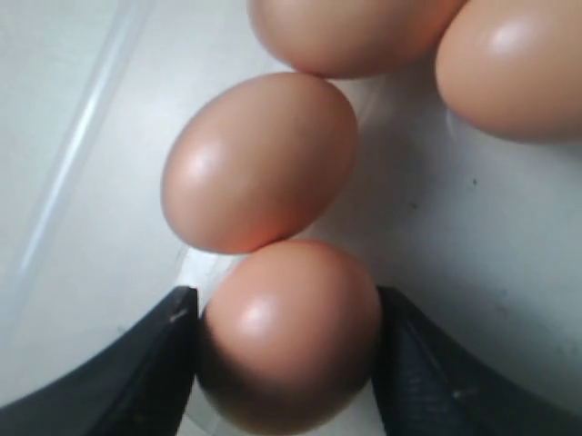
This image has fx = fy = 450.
> Which is the more faraway one, pixel (191, 276) or pixel (230, 290)?
Pixel (191, 276) is the more distant one.
> I'd like the distance from the camera to pixel (394, 360). (Unit: cm)
I'd estimate 9.8 cm.
> Is pixel (132, 314) more distant from the camera than 10 cm? (Y/N)
Y.
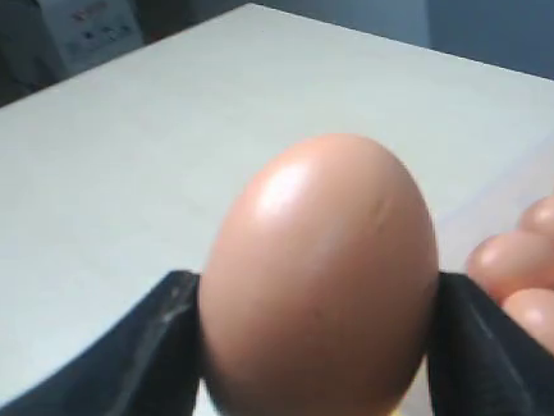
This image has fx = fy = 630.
> Which is the more faraway one, pixel (110, 36) or pixel (340, 118)?
Pixel (110, 36) is the more distant one.
> I'd like the distance from the camera to pixel (442, 8). (Unit: cm)
I'd estimate 103.9 cm.
> Is pixel (200, 312) more distant from the camera than 20 cm? (Y/N)
N.
